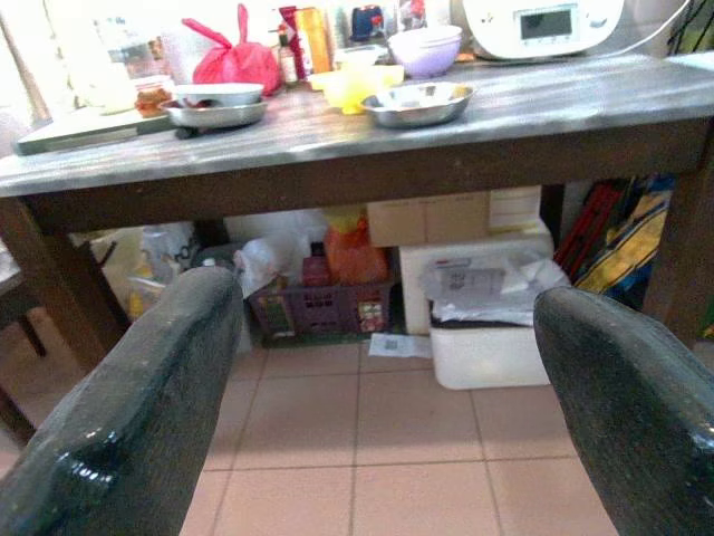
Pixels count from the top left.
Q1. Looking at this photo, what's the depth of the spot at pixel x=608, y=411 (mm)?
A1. 75 mm

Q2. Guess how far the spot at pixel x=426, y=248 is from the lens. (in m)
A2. 1.156 m

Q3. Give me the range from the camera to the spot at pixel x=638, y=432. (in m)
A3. 0.068 m

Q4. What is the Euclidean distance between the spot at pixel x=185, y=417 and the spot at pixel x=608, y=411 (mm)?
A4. 68 mm

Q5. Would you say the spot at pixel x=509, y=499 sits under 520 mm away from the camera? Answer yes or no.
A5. no

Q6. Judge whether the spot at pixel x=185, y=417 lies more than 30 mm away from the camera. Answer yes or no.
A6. yes

